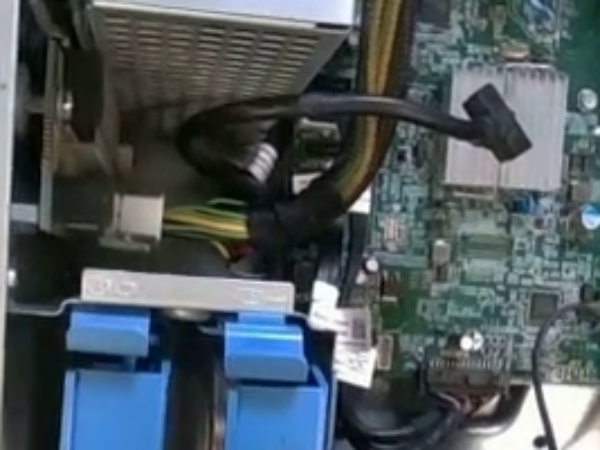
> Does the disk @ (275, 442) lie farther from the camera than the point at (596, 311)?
No.
